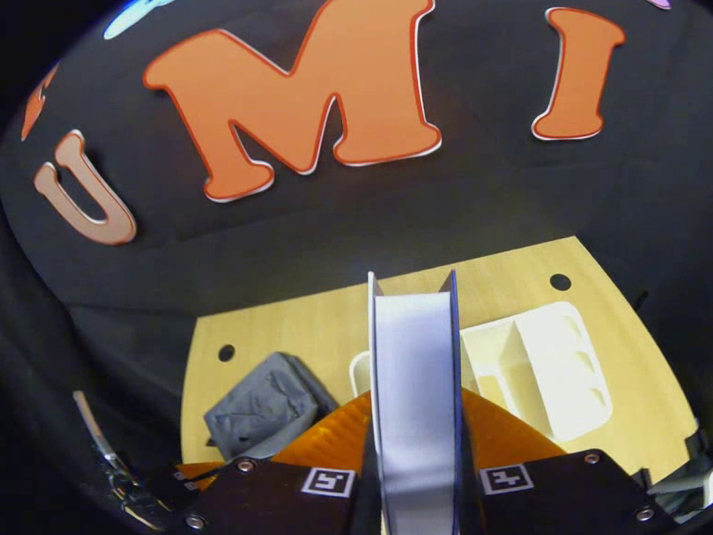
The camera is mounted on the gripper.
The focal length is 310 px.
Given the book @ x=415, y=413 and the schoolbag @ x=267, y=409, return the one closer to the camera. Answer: book
